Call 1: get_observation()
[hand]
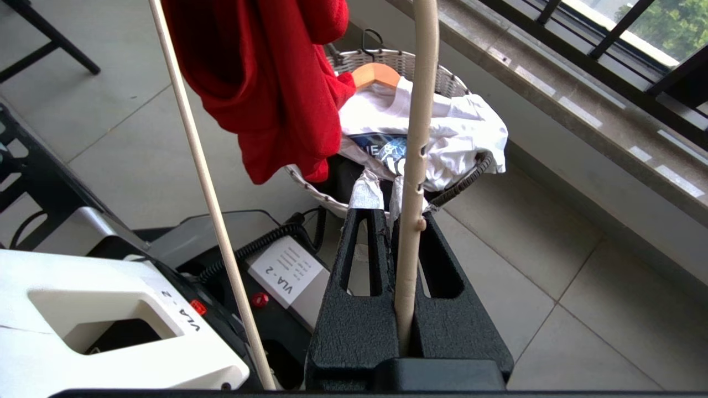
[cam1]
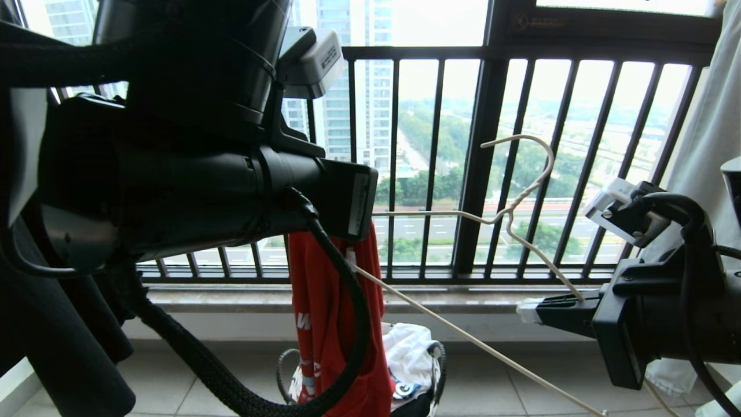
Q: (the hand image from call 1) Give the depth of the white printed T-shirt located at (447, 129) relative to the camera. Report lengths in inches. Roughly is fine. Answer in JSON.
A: {"answer_in": 25}
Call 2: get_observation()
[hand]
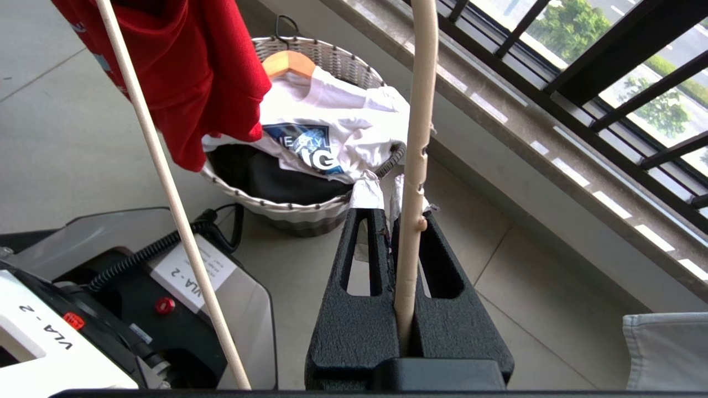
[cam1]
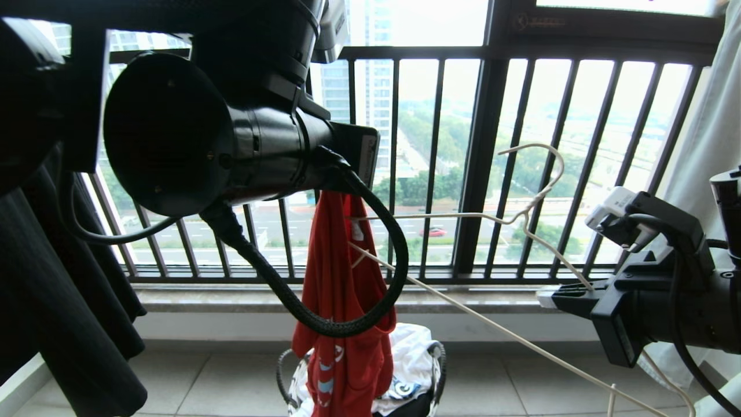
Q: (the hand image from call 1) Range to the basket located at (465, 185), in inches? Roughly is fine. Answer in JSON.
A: {"answer_in": 21}
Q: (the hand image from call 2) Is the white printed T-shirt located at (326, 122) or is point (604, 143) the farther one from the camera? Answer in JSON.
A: {"answer": "point (604, 143)"}
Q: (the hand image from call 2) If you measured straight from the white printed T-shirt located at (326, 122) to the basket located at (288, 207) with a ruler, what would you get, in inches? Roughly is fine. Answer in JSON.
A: {"answer_in": 7}
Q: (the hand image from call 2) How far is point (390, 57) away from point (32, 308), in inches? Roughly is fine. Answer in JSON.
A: {"answer_in": 31}
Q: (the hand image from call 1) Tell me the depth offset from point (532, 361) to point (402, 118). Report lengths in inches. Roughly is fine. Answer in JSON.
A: {"answer_in": -7}
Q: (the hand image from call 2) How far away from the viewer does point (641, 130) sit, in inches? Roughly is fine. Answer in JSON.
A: {"answer_in": 30}
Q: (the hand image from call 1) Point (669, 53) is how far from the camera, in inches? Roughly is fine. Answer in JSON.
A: {"answer_in": 28}
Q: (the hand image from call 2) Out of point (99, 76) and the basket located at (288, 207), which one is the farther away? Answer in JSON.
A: {"answer": "point (99, 76)"}
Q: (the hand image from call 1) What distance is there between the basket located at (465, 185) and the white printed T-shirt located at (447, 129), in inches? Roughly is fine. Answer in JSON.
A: {"answer_in": 5}
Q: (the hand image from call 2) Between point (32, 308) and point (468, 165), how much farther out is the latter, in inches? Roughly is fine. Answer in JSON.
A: {"answer_in": 25}
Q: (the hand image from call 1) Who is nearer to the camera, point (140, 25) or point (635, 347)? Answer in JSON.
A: {"answer": "point (635, 347)"}
